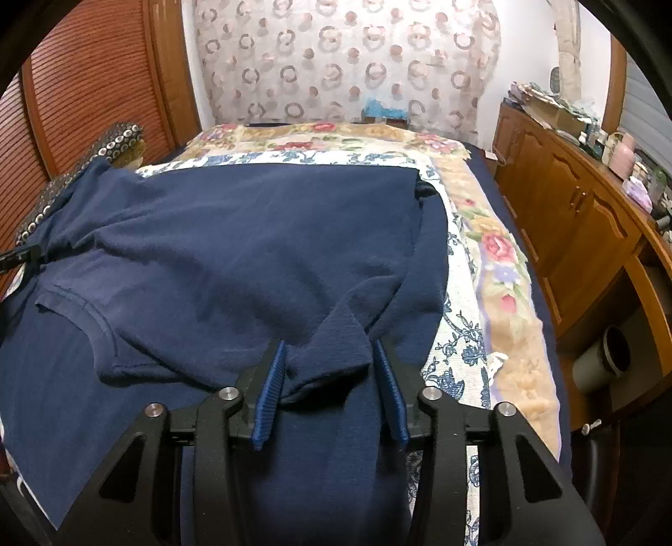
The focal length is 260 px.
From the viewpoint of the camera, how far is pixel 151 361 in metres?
0.12

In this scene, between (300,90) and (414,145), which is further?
(300,90)

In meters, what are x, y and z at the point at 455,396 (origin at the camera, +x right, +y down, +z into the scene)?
(0.064, 0.060, 0.111)

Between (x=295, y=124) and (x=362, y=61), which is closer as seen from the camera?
(x=295, y=124)

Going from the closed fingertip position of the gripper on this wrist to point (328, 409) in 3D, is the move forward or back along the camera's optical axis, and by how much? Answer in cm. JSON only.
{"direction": "back", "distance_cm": 2.8}

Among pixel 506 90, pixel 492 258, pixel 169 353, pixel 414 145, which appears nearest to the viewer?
pixel 169 353

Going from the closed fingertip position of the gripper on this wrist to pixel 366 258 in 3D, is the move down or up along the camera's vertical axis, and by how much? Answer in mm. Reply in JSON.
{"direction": "up", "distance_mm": 49}

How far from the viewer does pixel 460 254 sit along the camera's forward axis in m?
0.17

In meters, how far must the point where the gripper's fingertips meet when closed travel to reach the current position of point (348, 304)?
0.03

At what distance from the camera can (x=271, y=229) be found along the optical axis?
170 millimetres

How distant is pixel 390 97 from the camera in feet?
5.12

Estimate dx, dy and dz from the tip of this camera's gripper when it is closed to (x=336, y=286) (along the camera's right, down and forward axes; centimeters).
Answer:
(0.3, -3.2, 1.5)

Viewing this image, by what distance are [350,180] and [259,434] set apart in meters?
0.19

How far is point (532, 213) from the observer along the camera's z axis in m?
1.12

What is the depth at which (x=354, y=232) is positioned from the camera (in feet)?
0.55

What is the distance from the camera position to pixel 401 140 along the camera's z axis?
1.07 metres

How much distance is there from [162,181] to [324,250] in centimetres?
24.1

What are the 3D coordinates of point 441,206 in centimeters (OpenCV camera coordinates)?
(8.9, -5.7, 18.7)

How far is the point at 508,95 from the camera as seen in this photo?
1.19m

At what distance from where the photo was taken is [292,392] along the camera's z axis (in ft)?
0.33

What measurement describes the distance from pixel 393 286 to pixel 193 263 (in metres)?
0.13

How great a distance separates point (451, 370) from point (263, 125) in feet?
5.16

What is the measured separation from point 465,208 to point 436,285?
68.9 cm

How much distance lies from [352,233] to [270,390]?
0.12 m

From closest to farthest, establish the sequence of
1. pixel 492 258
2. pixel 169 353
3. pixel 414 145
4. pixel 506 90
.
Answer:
pixel 169 353, pixel 492 258, pixel 414 145, pixel 506 90

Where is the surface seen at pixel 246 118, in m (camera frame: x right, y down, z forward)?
(-0.737, -1.413, 1.880)

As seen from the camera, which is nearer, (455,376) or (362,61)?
(455,376)
